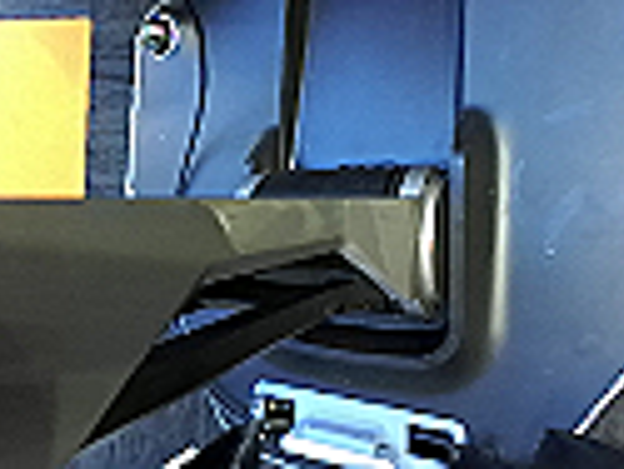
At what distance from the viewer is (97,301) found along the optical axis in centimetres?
11.8

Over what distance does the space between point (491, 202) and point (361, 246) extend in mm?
169

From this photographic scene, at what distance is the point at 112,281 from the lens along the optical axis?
12.2 cm

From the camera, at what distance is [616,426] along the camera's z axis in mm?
594

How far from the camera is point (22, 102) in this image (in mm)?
1067

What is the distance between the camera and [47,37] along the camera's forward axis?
1.019 m

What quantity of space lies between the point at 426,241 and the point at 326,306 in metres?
0.113

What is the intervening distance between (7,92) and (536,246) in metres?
1.213

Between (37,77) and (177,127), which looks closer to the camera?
(177,127)

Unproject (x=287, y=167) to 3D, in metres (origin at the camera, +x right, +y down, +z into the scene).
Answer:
(-0.027, -0.075, 0.485)

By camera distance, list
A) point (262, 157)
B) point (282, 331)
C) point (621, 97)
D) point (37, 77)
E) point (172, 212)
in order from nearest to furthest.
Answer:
point (172, 212), point (282, 331), point (621, 97), point (262, 157), point (37, 77)

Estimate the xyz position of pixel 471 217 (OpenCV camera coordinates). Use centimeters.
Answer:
(14.1, -1.5, 37.9)

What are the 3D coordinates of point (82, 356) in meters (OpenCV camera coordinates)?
(-0.060, 0.032, 0.116)

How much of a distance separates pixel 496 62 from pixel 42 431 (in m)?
0.410

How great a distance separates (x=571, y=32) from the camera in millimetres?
355

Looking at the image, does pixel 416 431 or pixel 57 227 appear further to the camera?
pixel 416 431

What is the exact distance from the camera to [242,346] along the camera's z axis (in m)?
0.188

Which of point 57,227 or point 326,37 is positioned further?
point 326,37

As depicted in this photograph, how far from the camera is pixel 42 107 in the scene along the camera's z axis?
104.7 cm

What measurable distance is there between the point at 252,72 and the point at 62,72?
73.6 centimetres

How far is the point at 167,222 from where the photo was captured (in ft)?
0.452

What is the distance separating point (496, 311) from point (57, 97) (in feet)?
3.491

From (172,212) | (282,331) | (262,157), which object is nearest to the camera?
(172,212)
